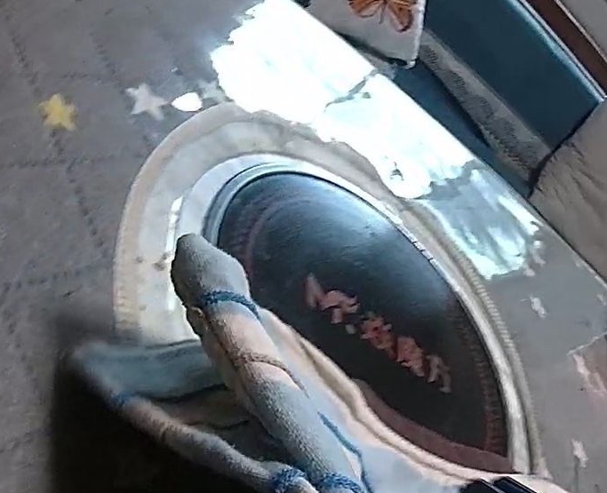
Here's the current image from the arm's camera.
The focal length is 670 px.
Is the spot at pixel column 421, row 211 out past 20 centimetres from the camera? yes
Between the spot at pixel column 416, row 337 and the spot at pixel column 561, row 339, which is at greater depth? Farther: the spot at pixel column 561, row 339
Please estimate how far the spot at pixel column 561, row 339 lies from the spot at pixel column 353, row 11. About 113.0 centimetres.
